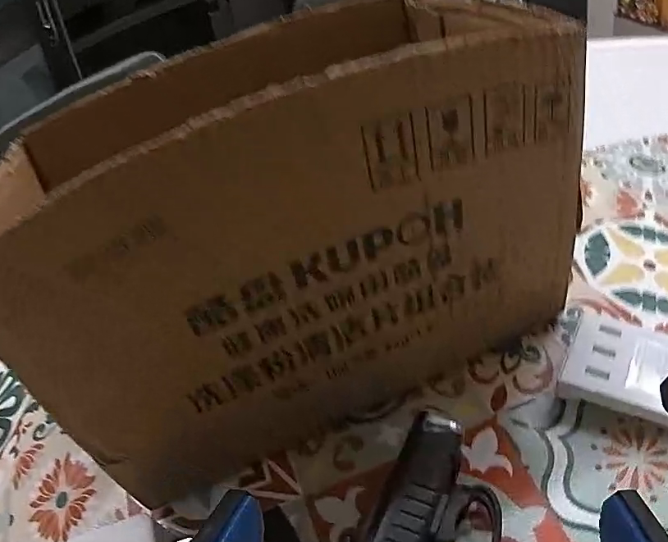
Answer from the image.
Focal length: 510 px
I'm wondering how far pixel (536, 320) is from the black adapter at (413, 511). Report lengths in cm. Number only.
12.1
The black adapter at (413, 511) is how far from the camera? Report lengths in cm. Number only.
15.9
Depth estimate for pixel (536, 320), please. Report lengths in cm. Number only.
23.4
